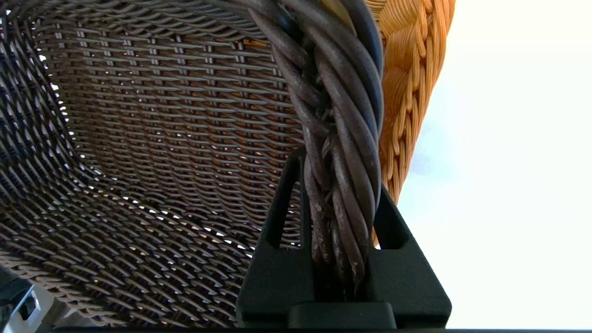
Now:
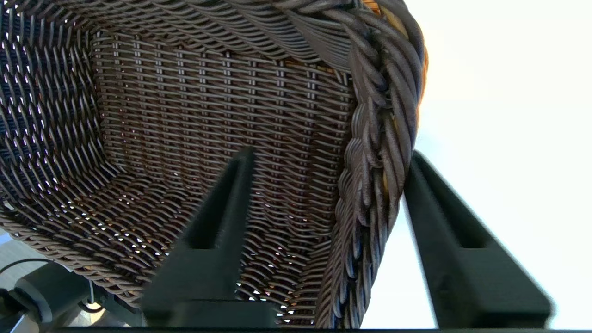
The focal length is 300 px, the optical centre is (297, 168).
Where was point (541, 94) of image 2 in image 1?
[553, 33]
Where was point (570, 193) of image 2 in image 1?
[575, 132]
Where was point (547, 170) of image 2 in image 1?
[554, 111]
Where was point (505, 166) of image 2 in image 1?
[513, 109]
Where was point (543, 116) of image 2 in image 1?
[553, 56]
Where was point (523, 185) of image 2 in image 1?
[530, 127]
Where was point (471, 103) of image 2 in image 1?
[482, 46]
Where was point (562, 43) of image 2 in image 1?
out of view
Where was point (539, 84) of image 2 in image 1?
[551, 23]
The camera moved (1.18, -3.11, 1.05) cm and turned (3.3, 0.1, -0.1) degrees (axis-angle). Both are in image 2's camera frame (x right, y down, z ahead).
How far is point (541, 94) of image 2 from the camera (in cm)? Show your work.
Same point in image 1: (553, 33)
Lens distortion: small
Corrected for the turn = (553, 33) rotated by (-3.3, -0.1, 0.1) degrees = (546, 54)
Disparity in y = 54 - 94 = -40 px
Pixels from centre = 54 - 168 = -114 px
Depth = (focal length · move down - pixels from centre · move ahead) / disparity = (300 · (-3.11) - (-114) · 1.05) / (-40) = (-933 - (-119.7)) / (-40) = -813.3 / (-40) = 20.3 cm
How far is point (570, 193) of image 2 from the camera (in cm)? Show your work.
Same point in image 1: (575, 132)
Lens distortion: small
Corrected for the turn = (575, 132) rotated by (-3.3, -0.1, 0.1) degrees = (573, 150)
Disparity in y = 150 - 193 = -43 px
Pixels from centre = 150 - 168 = -18 px
Depth = (focal length · move down - pixels from centre · move ahead) / disparity = (300 · (-3.11) - (-18) · 1.05) / (-43) = (-933 - (-18.9)) / (-43) = -914.1 / (-43) = 21.3 cm
